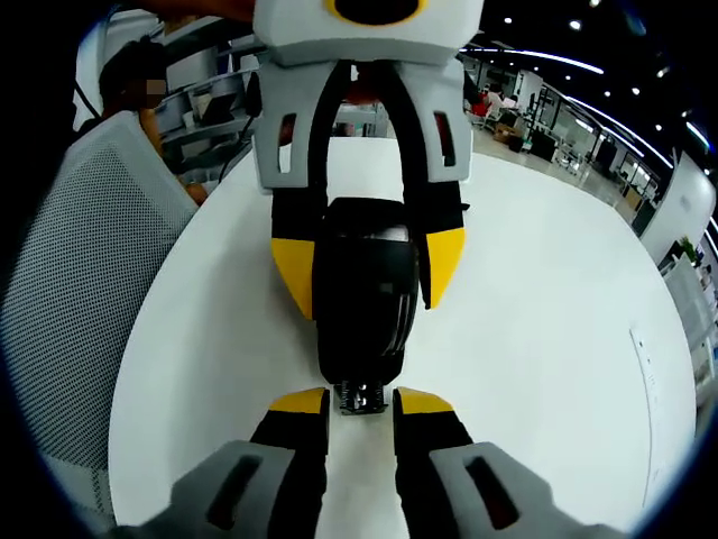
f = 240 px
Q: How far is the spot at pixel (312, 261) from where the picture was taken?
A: 105mm.
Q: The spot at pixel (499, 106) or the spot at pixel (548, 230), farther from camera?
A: The spot at pixel (499, 106).
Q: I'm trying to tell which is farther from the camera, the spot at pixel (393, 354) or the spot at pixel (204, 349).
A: The spot at pixel (204, 349).
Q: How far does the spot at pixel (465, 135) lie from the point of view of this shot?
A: 87mm.
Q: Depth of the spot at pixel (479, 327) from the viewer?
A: 159mm.
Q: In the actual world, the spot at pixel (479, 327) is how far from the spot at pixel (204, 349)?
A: 200mm.
